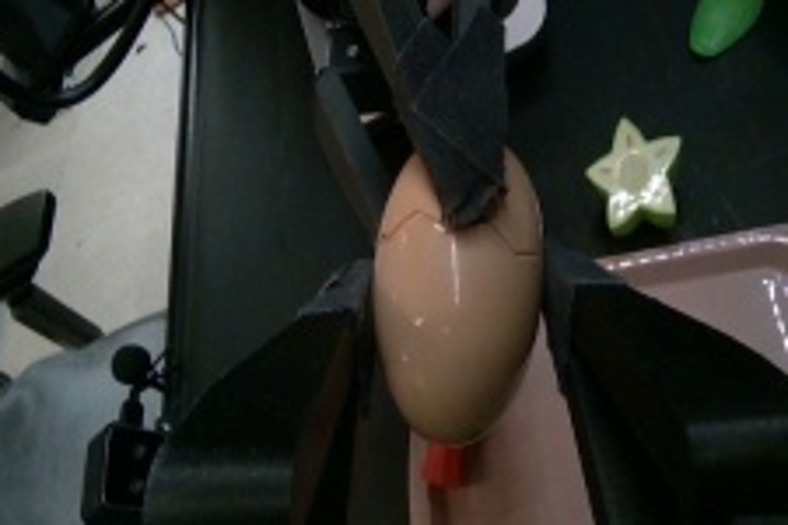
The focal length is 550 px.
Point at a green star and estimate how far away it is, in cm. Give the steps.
Pixel: (632, 173)
Edges: (586, 173), (670, 181)
Apparent span = sqrt((670 - 586)^2 + (181 - 173)^2) = 84 px
True span: about 4.1 cm
Depth = focal length * true span / apparent span = 550 * 4.1 / 84 = 26.8 cm
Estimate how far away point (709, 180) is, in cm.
29.4
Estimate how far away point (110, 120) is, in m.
2.076
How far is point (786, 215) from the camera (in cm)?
27.1
